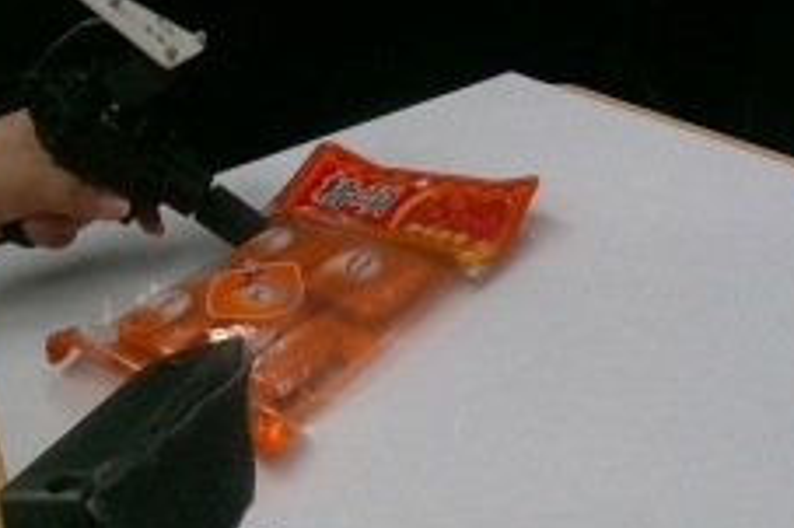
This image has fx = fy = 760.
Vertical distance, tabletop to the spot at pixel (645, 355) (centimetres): 0.0
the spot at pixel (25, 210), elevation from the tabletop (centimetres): 6.5
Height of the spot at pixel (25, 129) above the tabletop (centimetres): 10.5
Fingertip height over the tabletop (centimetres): 16.4
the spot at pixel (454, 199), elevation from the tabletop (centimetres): 2.3
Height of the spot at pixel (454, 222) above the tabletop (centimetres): 1.8
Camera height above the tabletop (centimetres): 23.8
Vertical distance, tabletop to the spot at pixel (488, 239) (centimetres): 1.7
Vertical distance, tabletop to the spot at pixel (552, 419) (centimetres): 0.0
